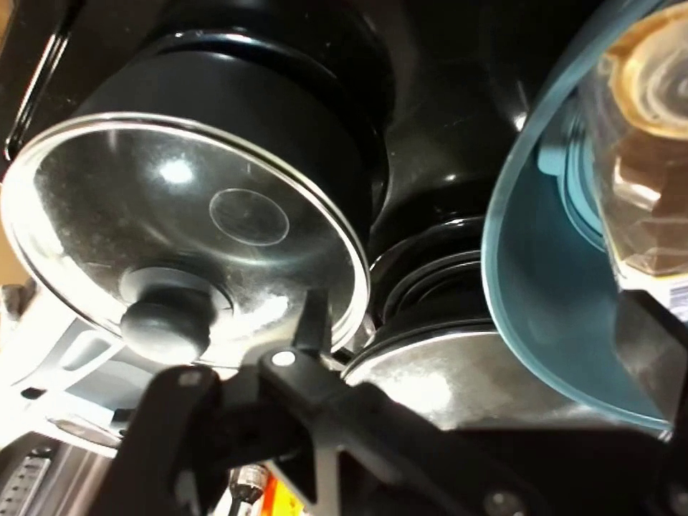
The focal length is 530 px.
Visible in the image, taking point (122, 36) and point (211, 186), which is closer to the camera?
point (211, 186)

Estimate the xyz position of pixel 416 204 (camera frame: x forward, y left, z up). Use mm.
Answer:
(366, -51, 37)

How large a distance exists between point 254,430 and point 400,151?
252mm

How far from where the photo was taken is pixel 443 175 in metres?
0.344

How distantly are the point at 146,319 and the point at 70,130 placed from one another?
0.296 feet

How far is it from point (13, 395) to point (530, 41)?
451mm

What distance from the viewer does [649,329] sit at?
0.446ft

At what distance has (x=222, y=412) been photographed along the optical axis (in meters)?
0.110

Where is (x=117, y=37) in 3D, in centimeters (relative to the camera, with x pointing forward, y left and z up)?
(30.9, 12.8, 12.5)

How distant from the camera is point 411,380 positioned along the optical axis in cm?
36.9

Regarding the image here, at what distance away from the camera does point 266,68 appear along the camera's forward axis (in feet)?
0.943

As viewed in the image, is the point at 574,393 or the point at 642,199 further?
the point at 574,393

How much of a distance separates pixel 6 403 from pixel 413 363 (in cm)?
33.8

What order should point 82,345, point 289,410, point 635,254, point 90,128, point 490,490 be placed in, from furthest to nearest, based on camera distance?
1. point 82,345
2. point 90,128
3. point 635,254
4. point 289,410
5. point 490,490

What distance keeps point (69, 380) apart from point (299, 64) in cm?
28.9

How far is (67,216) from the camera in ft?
0.929

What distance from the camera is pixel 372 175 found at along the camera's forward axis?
336 mm

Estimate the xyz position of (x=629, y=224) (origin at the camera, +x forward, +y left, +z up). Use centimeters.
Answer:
(19.8, -11.1, 1.3)

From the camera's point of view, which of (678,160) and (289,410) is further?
(678,160)

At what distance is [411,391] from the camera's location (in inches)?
14.89

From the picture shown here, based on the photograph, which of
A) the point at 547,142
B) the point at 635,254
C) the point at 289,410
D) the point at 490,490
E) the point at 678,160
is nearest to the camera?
the point at 490,490

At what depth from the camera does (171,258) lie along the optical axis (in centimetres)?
26.7

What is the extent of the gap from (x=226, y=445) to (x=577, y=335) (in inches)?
8.70
